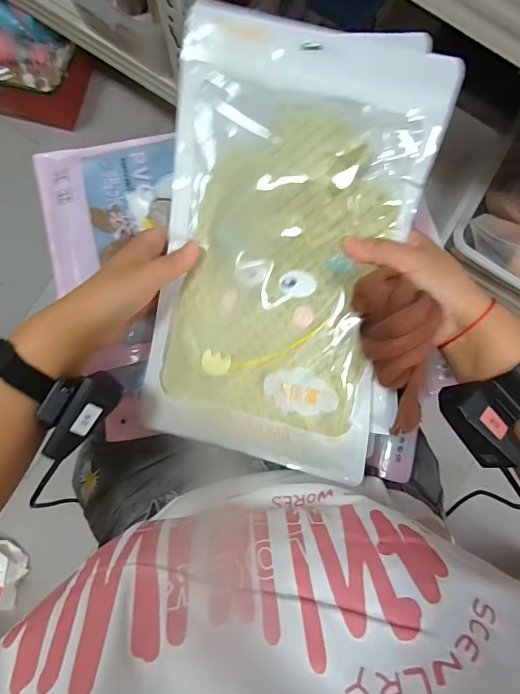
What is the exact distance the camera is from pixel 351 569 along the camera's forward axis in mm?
199

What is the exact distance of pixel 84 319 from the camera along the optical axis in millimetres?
328

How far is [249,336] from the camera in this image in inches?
13.67

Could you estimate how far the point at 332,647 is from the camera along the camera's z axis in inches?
6.94

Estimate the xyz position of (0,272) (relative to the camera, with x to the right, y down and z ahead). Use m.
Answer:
(-0.602, -0.173, 0.967)

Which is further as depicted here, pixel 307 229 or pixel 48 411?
pixel 307 229

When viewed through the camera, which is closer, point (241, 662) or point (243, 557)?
point (241, 662)

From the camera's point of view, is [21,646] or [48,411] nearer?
[21,646]

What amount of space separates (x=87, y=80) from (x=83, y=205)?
701 mm

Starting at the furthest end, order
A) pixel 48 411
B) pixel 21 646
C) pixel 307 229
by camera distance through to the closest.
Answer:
pixel 307 229, pixel 48 411, pixel 21 646

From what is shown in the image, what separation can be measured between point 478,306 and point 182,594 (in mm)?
275

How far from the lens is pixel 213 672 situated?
0.17m

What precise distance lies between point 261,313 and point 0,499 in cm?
24.9

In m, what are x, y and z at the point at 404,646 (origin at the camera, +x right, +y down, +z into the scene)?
(0.059, 0.122, 0.171)

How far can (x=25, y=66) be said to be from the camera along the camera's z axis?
0.91 m

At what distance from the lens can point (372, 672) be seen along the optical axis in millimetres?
167

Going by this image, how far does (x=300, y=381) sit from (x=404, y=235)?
0.481 feet

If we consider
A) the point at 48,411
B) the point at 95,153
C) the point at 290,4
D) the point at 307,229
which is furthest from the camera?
the point at 290,4

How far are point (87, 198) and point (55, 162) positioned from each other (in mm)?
55

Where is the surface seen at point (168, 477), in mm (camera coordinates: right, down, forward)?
(-95, 135, 433)

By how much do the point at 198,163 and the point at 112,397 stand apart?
20.3 cm

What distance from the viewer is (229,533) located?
22.7 centimetres

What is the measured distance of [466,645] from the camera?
165mm
